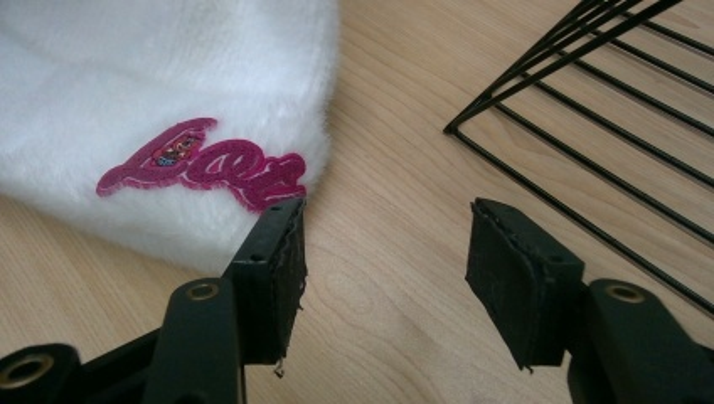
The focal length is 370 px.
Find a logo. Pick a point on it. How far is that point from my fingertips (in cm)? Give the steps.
Where the fingertips would meet: pixel (385, 223), depth ≈ 11.2 cm
Logo: pixel (231, 165), depth ≈ 14.4 cm
Ahead = object depth − fingertip depth = 14.4 − 11.2 = 3.2 cm
Right of the fingertips ≈ -5.8 cm
Down from the fingertips ≈ -2.1 cm
Distance = √(ahead² + right² + down²) = √(3.2² + (-5.8)² + (-2.1)²) = 6.9 cm
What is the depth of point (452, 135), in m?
0.200
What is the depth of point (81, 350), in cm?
15.6
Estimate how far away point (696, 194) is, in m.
0.181
